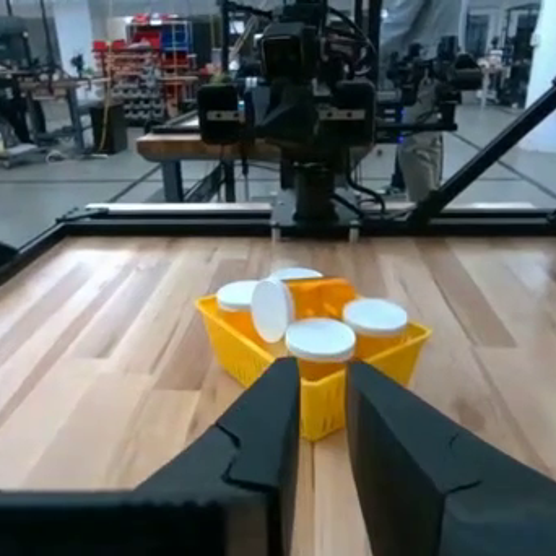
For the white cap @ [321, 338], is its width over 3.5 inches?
no
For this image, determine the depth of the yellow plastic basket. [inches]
about 14.5 inches
